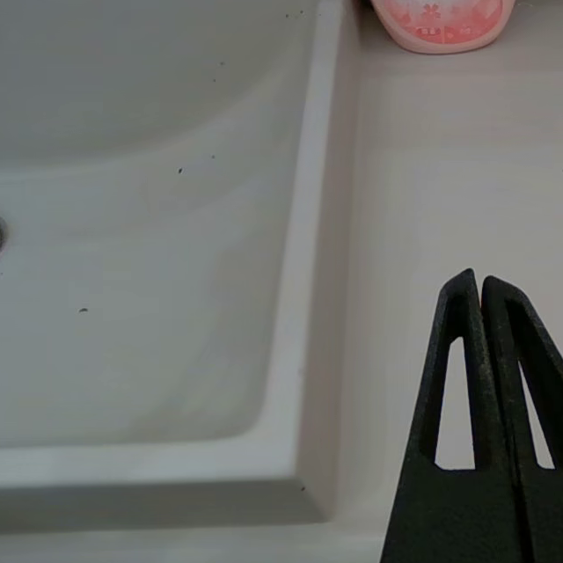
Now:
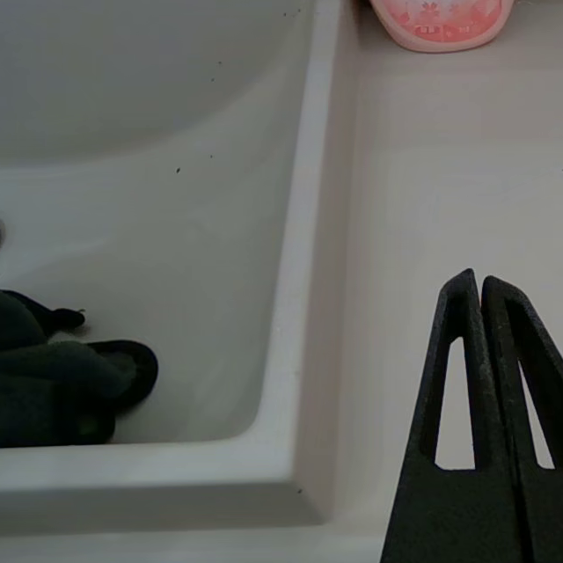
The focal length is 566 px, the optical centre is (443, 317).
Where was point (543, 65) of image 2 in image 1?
[543, 67]
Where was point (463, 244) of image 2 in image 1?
[464, 245]
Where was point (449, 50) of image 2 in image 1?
[450, 52]
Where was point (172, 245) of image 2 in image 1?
[174, 245]
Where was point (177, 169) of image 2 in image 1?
[179, 169]
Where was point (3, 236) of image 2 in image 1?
[6, 235]
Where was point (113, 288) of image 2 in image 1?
[115, 287]
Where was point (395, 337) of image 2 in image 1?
[396, 336]
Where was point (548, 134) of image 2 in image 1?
[548, 135]
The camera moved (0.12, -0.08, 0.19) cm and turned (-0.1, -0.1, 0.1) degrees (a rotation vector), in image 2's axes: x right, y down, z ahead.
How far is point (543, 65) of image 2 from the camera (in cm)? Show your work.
Same point in image 1: (543, 67)
Lens distortion: small
Corrected for the turn = (543, 67) rotated by (0.1, 0.1, -0.1) degrees = (544, 66)
Disparity in x = 544 - 543 = 1 px, too small to triangulate
Estimated depth ≈ 39.8 cm
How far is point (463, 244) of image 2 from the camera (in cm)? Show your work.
Same point in image 1: (464, 245)
Lens distortion: small
Corrected for the turn = (464, 245) rotated by (0.1, 0.1, -0.1) degrees = (465, 244)
Disparity in x = 465 - 463 = 2 px, too small to triangulate
Estimated depth ≈ 32.5 cm
